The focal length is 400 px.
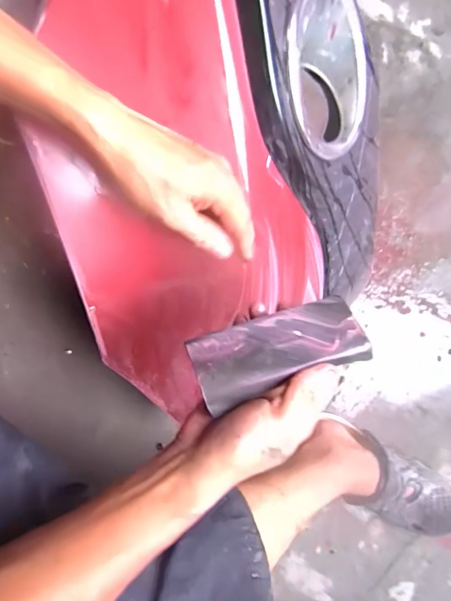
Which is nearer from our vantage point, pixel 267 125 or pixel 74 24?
pixel 74 24

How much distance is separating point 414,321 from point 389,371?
10.3 centimetres

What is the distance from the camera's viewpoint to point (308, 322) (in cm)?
32.5

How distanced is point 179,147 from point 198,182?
0.030 m

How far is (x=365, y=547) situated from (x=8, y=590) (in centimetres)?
56.9

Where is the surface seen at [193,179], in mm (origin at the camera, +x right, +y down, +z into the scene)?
(-24, -92, 301)

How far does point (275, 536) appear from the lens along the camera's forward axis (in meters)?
0.452

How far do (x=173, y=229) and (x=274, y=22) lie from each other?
8.58 inches

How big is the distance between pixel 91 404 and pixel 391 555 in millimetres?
541

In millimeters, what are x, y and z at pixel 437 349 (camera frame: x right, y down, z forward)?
(377, 89, 709)

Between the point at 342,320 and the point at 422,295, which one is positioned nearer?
the point at 342,320

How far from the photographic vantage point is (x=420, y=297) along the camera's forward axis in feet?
2.380

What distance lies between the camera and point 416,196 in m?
0.775

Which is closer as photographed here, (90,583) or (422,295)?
(90,583)

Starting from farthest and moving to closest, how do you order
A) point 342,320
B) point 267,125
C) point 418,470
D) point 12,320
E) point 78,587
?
point 12,320 > point 418,470 > point 267,125 > point 342,320 > point 78,587

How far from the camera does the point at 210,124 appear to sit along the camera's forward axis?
1.285ft

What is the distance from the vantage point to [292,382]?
0.300m

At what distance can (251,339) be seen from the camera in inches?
12.55

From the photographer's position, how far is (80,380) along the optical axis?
65.6cm

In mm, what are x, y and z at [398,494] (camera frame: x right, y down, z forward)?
(254, 286, 578)

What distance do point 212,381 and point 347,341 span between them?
0.364ft

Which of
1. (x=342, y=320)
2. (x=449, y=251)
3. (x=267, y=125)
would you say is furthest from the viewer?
(x=449, y=251)

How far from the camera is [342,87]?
48.2 cm
